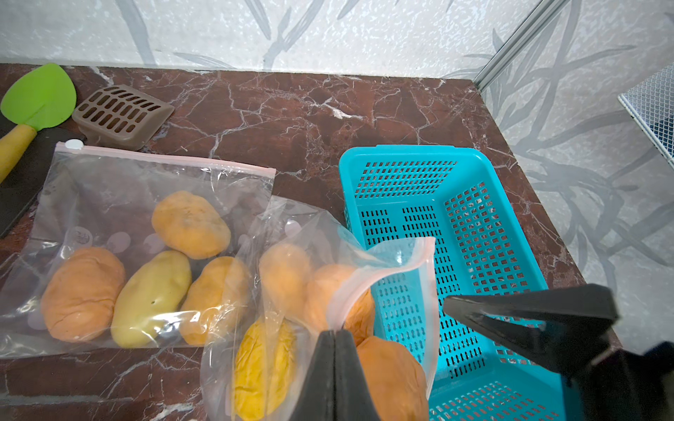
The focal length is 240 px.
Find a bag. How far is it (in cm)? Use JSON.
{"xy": [123, 202], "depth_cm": 30.6}
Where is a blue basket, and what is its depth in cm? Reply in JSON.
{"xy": [415, 190], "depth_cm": 41.9}
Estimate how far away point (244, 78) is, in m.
0.442
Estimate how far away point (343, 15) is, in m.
0.447
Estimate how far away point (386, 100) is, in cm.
53.0
